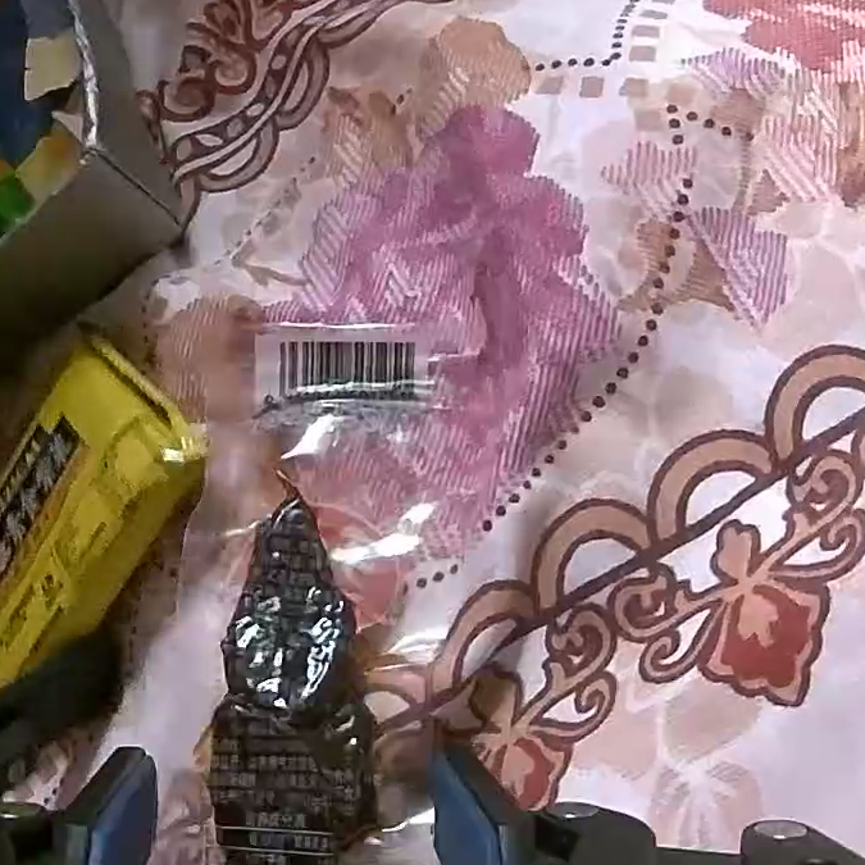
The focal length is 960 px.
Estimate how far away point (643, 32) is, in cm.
16.9
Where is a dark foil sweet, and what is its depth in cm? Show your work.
Pixel: (292, 731)
Edge pixels: (212, 745), (372, 743)
Size in the image = √((372 − 212)² + (745 − 743)²) = 160 px
Physical size ≈ 2.4 cm
Depth = focal length × physical size / size in the image = 960 × 2.4 / 160 = 14.4 cm
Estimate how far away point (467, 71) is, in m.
0.18
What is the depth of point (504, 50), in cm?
18.1
